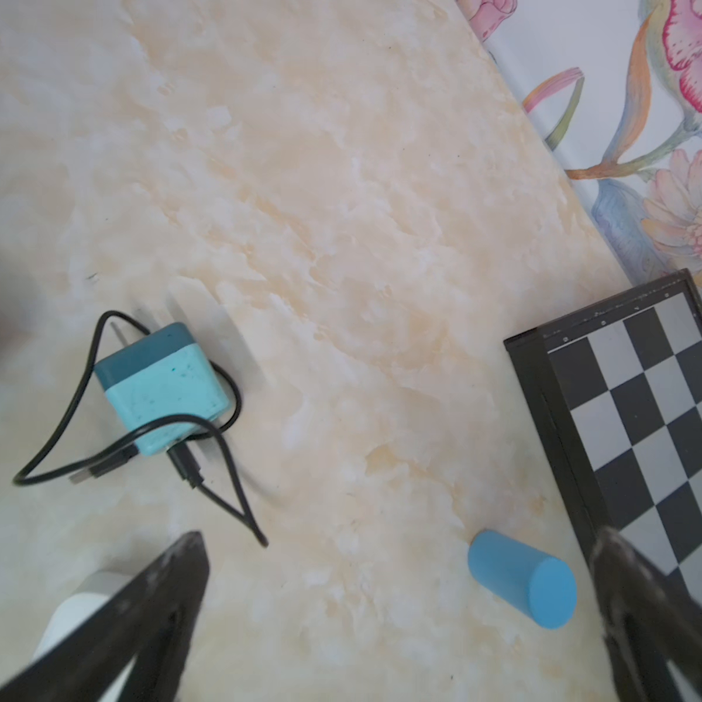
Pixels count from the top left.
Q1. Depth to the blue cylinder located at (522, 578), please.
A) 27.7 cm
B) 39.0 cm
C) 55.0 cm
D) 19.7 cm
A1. D) 19.7 cm

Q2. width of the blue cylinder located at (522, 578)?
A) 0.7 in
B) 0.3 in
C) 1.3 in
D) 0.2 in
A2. C) 1.3 in

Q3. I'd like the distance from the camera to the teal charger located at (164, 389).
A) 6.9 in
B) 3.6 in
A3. A) 6.9 in

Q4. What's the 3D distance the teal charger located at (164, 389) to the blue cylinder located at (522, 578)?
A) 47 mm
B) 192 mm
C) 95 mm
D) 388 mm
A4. B) 192 mm

